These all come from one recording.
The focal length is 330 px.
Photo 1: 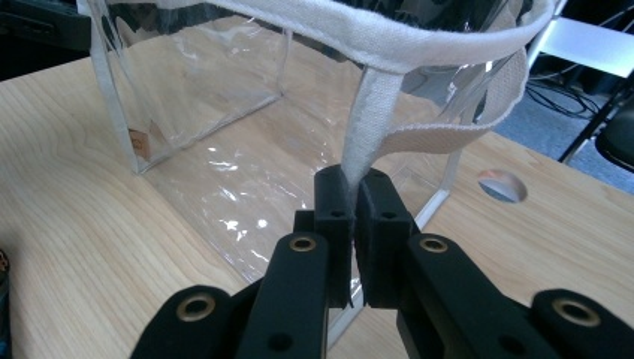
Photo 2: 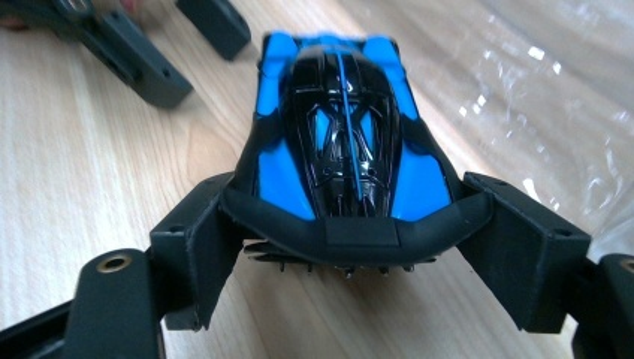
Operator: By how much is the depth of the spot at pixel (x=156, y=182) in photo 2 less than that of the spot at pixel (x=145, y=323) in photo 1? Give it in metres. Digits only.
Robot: 0.088
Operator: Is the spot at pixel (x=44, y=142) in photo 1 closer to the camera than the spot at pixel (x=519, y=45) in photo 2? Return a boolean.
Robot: False
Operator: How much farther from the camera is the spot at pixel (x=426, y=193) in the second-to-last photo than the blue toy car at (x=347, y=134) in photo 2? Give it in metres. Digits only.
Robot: 0.230
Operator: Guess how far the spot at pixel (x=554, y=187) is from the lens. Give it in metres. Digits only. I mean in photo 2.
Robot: 0.152
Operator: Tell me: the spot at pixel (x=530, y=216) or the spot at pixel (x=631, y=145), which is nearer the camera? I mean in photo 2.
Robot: spot at pixel (x=530, y=216)
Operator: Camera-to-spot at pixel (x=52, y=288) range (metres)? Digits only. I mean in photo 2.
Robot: 0.108
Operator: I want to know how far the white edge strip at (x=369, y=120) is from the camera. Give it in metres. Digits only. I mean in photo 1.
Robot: 0.088
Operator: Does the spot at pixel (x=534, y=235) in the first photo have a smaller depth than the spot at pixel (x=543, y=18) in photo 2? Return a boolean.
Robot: False
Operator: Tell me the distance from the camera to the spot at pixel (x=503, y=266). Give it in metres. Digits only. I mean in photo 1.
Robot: 0.271
